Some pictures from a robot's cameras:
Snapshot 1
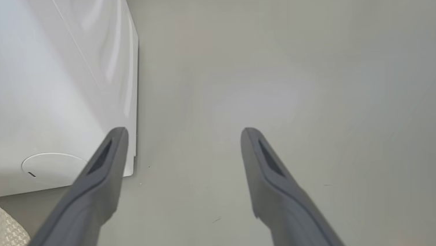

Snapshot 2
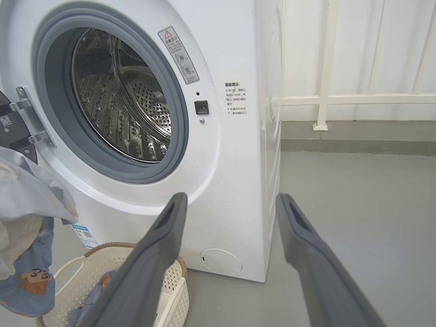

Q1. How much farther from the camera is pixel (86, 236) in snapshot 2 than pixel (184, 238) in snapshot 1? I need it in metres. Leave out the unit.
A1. 0.234

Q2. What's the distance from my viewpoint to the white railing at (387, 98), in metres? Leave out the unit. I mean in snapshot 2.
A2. 0.923

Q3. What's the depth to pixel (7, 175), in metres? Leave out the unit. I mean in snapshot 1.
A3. 0.403

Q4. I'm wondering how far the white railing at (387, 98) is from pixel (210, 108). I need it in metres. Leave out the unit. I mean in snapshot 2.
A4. 0.957

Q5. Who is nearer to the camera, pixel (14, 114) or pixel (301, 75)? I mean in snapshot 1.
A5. pixel (14, 114)

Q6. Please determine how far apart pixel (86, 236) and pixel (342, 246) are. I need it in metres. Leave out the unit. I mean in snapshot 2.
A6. 0.723

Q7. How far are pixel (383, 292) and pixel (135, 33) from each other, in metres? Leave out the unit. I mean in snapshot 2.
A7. 0.697

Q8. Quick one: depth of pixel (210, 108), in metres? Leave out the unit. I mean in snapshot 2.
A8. 0.344

